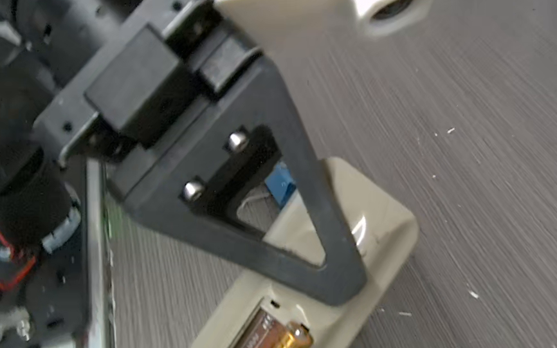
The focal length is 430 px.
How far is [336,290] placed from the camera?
147 mm

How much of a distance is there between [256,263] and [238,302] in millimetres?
22

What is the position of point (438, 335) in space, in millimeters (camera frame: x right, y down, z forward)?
(115, 109, 294)

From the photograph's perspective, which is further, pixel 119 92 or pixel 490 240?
pixel 490 240

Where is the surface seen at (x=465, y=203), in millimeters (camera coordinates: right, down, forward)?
(168, 26, 372)

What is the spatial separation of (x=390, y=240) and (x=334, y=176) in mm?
30

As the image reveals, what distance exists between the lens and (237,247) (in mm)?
148

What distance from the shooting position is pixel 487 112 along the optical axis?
45.1 cm

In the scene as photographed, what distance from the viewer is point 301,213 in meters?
0.160

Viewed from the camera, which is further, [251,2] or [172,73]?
[251,2]

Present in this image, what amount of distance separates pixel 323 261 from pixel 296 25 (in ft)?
0.289

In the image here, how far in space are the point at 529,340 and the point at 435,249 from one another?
0.092 metres

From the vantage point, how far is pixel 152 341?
30.6 cm

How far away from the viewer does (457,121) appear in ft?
1.457

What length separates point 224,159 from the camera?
0.145 metres

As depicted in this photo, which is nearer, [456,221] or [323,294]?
[323,294]

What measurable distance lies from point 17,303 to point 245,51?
27.5cm

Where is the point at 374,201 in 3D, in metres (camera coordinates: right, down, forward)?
(0.036, 0.010, 0.158)

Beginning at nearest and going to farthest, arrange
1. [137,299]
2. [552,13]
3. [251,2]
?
1. [251,2]
2. [137,299]
3. [552,13]

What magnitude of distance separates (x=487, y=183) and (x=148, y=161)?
339 mm

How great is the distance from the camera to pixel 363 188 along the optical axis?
15.9cm

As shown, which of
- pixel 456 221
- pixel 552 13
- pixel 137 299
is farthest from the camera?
pixel 552 13

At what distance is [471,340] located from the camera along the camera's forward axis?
290mm
